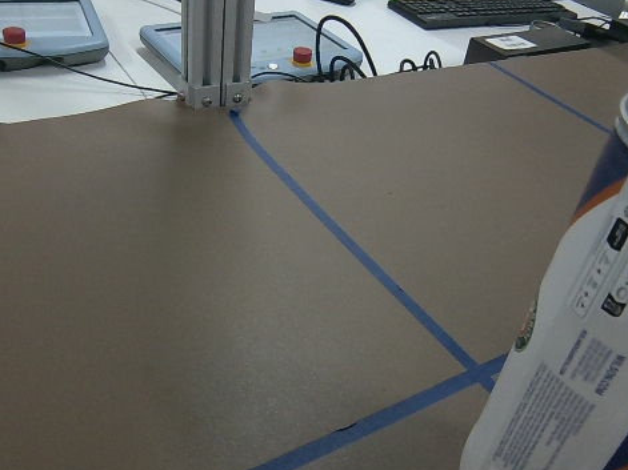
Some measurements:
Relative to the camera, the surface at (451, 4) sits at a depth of 1.331 m.
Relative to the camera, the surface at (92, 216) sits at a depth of 0.458 m.
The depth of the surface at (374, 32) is 1.172 m.
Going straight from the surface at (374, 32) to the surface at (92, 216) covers 0.851 m.
